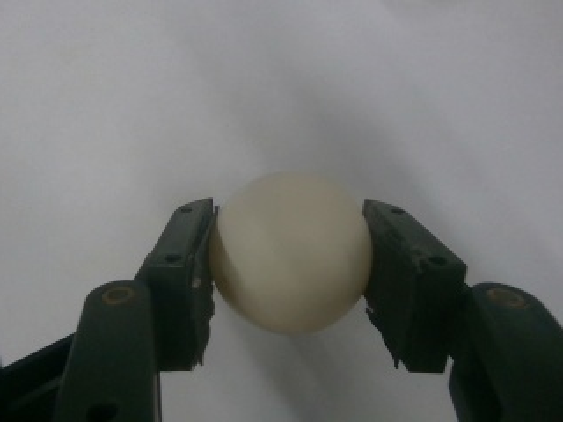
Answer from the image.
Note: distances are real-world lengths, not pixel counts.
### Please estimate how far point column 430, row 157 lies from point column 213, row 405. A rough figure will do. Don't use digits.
thirteen centimetres

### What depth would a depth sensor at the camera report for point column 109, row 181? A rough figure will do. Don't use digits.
fifteen centimetres

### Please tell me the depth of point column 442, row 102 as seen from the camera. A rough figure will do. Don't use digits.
seventeen centimetres

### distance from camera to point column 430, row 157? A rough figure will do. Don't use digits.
seventeen centimetres

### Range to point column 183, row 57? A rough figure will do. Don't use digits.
sixteen centimetres

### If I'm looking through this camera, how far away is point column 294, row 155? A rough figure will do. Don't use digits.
sixteen centimetres

